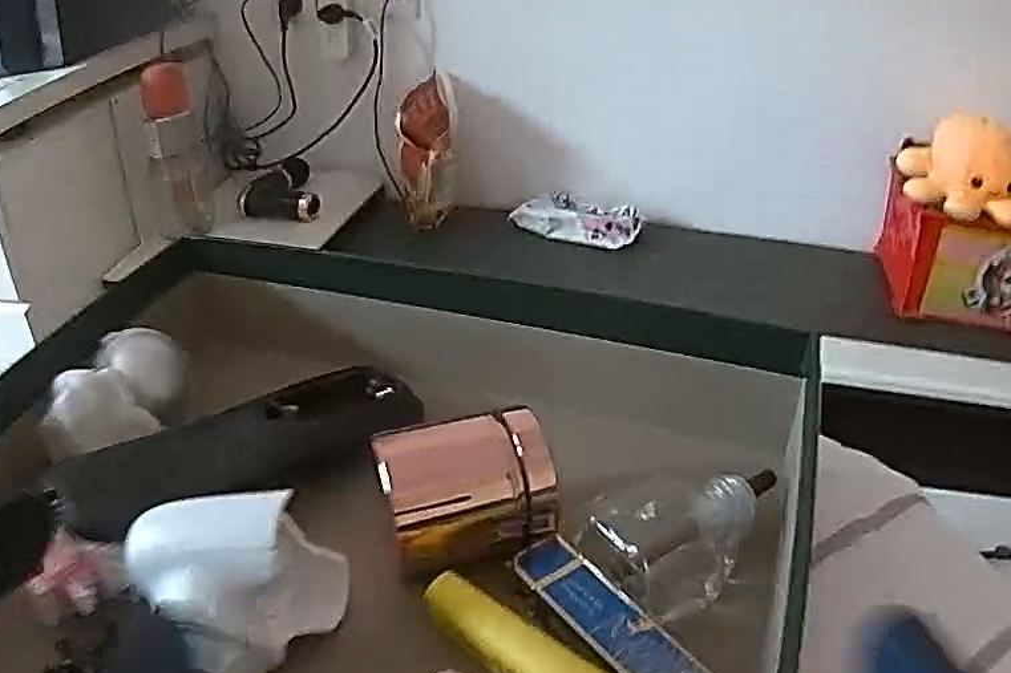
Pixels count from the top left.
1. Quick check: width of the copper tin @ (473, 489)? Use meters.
0.051 meters
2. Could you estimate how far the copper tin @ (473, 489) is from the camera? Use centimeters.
24.3 centimeters
